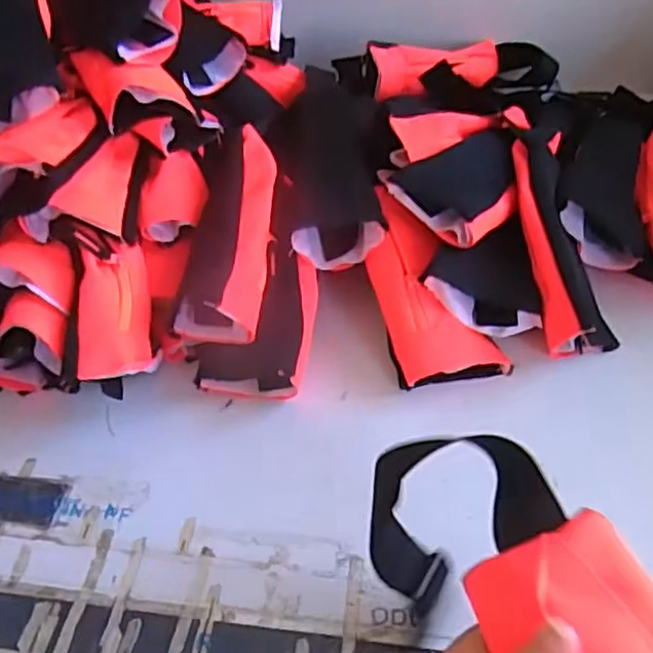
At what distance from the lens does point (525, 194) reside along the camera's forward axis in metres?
0.65

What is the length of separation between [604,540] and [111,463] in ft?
1.37

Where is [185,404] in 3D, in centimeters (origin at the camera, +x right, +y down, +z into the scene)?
(-12.9, 7.1, 62.1)

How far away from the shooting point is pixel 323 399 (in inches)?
24.60

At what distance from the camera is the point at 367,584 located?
19.83 inches

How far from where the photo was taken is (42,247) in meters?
0.59

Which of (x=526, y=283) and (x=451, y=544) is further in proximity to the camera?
(x=526, y=283)

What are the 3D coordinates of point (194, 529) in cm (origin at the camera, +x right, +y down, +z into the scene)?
(-10.5, 16.1, 54.1)

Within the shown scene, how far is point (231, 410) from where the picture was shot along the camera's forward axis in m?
0.62

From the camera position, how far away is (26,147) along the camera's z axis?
1.747 ft

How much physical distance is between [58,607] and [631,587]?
0.40m

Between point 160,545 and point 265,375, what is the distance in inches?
6.91

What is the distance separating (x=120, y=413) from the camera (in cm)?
61.8

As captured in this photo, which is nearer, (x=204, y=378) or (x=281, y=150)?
(x=204, y=378)

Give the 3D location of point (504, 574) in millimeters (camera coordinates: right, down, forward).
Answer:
(84, 117, 322)

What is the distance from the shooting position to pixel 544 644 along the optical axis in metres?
0.29

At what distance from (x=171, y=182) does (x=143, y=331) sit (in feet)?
0.52

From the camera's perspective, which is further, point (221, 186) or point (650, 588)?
point (221, 186)

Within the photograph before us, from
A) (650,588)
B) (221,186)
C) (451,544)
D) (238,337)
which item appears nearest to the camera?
(650,588)

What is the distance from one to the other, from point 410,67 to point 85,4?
1.258 ft

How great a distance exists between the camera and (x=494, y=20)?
94.9 cm

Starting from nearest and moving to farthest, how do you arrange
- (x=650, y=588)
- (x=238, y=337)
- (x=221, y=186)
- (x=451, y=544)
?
1. (x=650, y=588)
2. (x=451, y=544)
3. (x=238, y=337)
4. (x=221, y=186)

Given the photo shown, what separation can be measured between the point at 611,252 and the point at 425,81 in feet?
0.99
